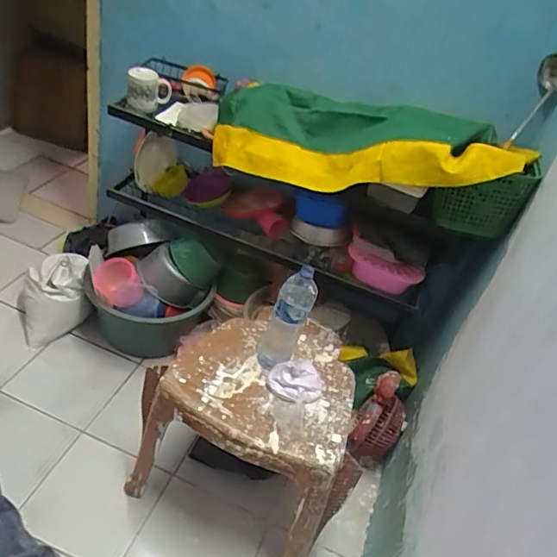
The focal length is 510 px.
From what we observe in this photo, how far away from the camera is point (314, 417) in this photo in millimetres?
1245

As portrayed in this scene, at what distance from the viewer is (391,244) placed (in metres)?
1.591

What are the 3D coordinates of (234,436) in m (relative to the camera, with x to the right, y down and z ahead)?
(-0.099, 0.352, 1.140)

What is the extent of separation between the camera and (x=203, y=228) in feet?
5.630

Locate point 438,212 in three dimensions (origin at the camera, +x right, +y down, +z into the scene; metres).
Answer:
(0.446, -0.184, 1.429)

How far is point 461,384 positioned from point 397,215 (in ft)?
1.703

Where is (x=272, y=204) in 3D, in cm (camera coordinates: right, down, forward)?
(-2.0, -25.9, 180.4)

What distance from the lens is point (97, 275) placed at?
5.442ft

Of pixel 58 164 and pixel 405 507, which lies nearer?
pixel 405 507

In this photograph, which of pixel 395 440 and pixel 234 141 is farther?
pixel 395 440

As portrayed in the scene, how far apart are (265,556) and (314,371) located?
21.10 inches

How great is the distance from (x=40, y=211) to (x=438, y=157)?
1802 mm

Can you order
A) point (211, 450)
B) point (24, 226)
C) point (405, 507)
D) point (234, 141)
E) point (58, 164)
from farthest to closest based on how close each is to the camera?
point (58, 164), point (24, 226), point (211, 450), point (234, 141), point (405, 507)

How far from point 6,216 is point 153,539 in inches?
61.90

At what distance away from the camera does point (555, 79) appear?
1459 mm

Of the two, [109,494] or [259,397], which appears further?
[109,494]

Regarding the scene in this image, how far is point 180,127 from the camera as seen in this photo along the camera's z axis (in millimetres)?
1468

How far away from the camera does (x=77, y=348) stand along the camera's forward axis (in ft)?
5.918

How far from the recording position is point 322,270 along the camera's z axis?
1.669 meters

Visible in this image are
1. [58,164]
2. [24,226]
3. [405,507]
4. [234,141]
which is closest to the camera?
[405,507]

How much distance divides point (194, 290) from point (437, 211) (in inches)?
32.08

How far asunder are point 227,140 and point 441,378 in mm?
916

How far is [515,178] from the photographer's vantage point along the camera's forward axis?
124.7 cm
